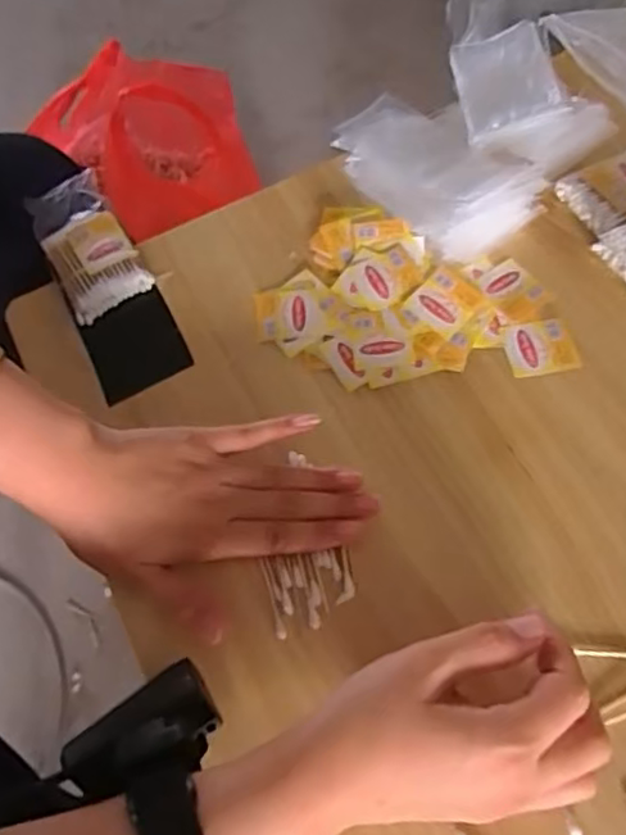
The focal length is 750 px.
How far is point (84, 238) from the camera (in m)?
0.541
